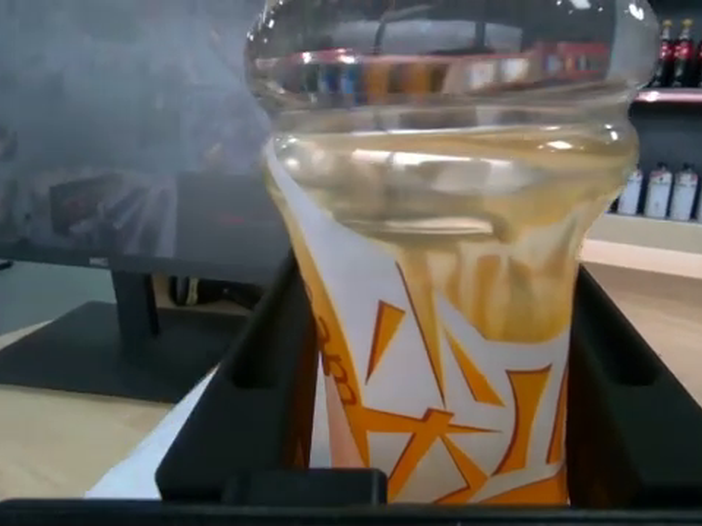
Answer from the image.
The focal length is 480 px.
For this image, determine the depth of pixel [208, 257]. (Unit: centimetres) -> 47.9
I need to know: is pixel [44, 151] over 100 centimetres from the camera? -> Nope.
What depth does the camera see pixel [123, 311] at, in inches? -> 21.8
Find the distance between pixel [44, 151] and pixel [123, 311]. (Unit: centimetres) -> 18.4
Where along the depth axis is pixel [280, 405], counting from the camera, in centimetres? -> 7.6
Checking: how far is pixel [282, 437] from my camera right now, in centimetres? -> 7.1
